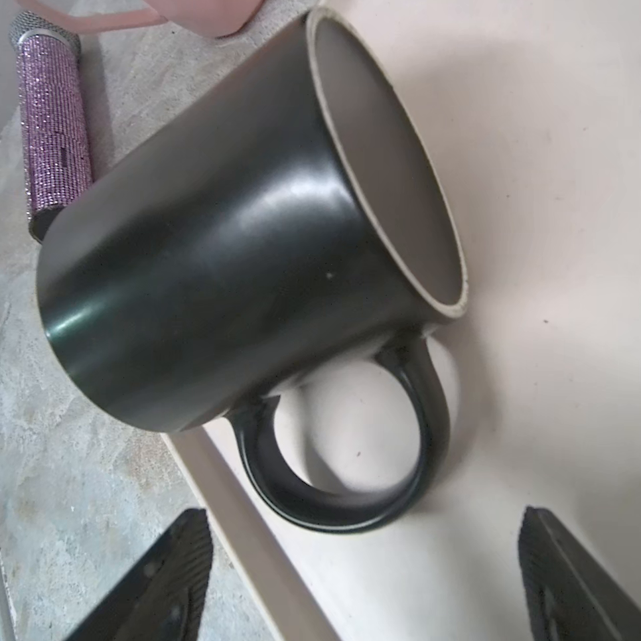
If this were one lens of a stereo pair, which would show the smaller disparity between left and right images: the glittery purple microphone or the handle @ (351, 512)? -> the glittery purple microphone
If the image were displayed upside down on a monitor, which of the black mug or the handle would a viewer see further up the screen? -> the handle
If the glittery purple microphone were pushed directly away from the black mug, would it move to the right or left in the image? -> left
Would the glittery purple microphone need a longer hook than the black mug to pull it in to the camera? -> yes
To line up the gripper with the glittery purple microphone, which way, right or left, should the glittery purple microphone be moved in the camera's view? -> right
